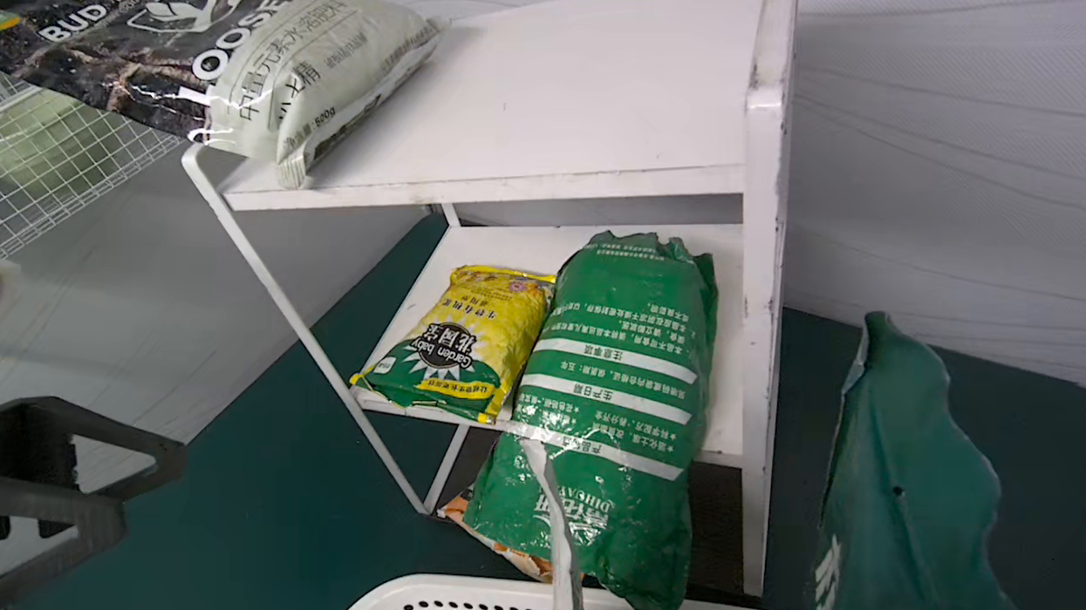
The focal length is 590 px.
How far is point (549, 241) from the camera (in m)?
0.508
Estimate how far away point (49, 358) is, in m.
0.653
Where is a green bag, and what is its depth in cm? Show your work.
Position in the image: (616, 384)
Edge pixels: (524, 373), (699, 442)
Size in the image = √((699 - 524)² + (442 - 373)²) = 188 px
Physical size ≈ 10.7 cm
Distance = focal length · physical size / size in the image = 590 · 10.7 / 188 = 33.6 cm
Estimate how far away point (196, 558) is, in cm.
61.9
